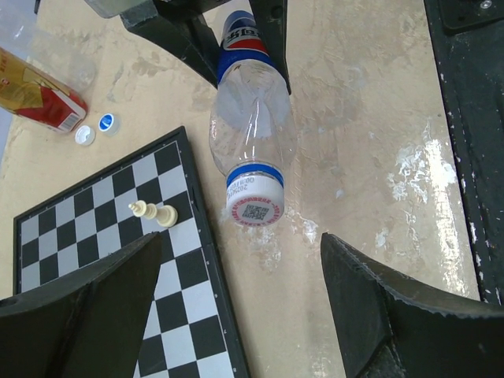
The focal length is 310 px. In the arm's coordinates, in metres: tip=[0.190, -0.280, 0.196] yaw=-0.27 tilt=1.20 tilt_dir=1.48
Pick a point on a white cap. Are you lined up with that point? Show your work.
White cap: pixel (256, 194)
Where the gripper would land if lowered straight down: (319, 268)
Offset right in the image ≈ 0.011 m (measured in the arm's xy plane; from this camera angle, the point appears left of the landing spot)
Offset up in the image ≈ 0.021 m
Image right, in the arm's axes = (cos(yaw), sin(yaw)) = (cos(-0.27), sin(-0.27)) = (0.964, -0.267)
Image up, in the arm's axes = (-sin(yaw), cos(yaw)) = (0.267, 0.964)
Move = offset right × image right + offset up × image up = 0.011 × (0.964, -0.267) + 0.021 × (0.267, 0.964) = (0.016, 0.017) m
Goal = tip + move = (0.190, -0.280) + (0.016, 0.017) = (0.206, -0.263) m
Distance to move = √(0.016² + 0.017²) = 0.023 m
Lined up (within 0.02 m)? 0.023 ≥ 0.02, so no
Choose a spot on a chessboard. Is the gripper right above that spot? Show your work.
Chessboard: pixel (87, 222)
Where the gripper would land if lowered straight down: (319, 268)
Offset right in the image ≈ -0.300 m
Offset up in the image ≈ 0.064 m
Image right, in the arm's axes = (cos(yaw), sin(yaw)) = (cos(-0.27), sin(-0.27)) = (0.964, -0.267)
Image up, in the arm's axes = (-sin(yaw), cos(yaw)) = (0.267, 0.964)
Move = offset right × image right + offset up × image up = -0.300 × (0.964, -0.267) + 0.064 × (0.267, 0.964) = (-0.272, 0.142) m
Goal = tip + move = (0.190, -0.280) + (-0.272, 0.142) = (-0.082, -0.138) m
Distance to move = √((-0.272)² + 0.142²) = 0.307 m
Lined up (within 0.02 m)? 0.307 ≥ 0.02, so no
